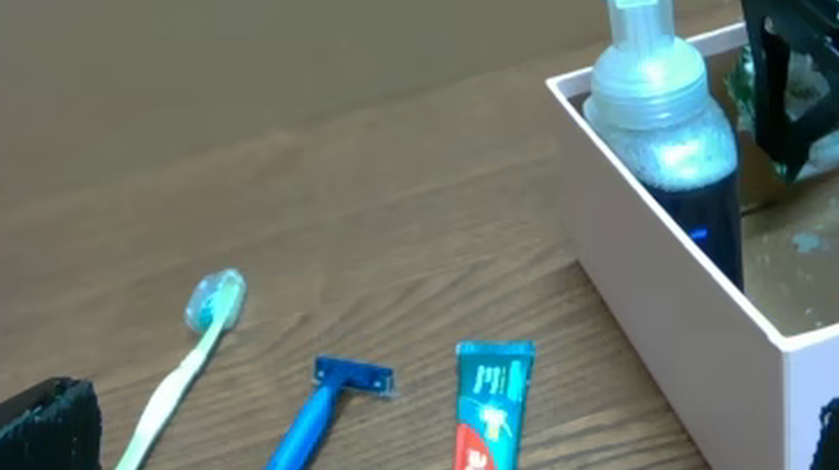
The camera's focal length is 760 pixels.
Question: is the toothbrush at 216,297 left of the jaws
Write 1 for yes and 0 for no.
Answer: 1

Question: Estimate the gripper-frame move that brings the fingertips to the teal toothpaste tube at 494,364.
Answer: Move 1.8 cm right, 15.6 cm down and 18.7 cm forward.

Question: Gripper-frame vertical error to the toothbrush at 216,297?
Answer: The up/down offset of the toothbrush at 216,297 from the tool axis, in the gripper's own frame, is 17.9 cm down.

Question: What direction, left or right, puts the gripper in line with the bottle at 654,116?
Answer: Right, that's it.

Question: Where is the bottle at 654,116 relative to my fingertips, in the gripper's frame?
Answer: In the gripper frame, the offset from the fingertips to the bottle at 654,116 is 7.2 cm right, 3.3 cm down and 17.8 cm forward.

